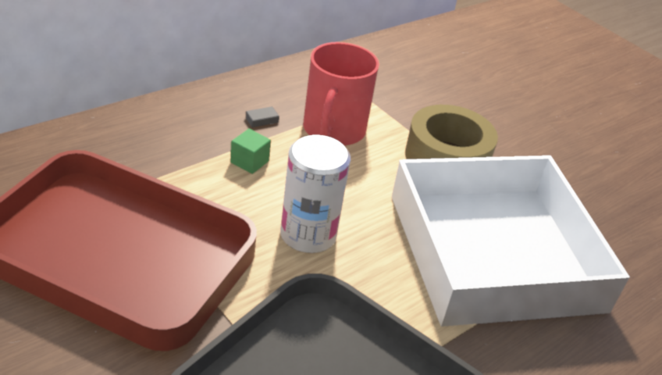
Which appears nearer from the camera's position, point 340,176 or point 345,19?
point 340,176

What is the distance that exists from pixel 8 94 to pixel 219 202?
1.509ft

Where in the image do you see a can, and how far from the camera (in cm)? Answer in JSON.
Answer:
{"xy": [314, 193], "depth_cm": 80.4}

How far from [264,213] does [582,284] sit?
0.365 m

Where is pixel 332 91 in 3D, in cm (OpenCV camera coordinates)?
(0.2, -11.9, 95.7)

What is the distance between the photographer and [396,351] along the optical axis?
2.532 feet

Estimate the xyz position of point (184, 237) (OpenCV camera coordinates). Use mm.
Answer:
(-164, 55, 858)

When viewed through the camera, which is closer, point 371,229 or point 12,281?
point 12,281

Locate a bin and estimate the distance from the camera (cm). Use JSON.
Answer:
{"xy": [503, 241], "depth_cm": 91.8}

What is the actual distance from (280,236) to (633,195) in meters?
0.486

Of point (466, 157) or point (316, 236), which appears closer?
point (316, 236)

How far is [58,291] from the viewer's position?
74.9 cm

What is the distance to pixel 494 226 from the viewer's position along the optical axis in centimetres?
93.6

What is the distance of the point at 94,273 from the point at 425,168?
40.1 centimetres

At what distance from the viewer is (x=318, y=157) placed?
80.3cm

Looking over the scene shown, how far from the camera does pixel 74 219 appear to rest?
85.8 centimetres

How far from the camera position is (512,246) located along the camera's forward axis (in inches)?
35.91

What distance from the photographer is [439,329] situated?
2.639 feet

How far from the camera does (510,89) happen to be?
3.923ft
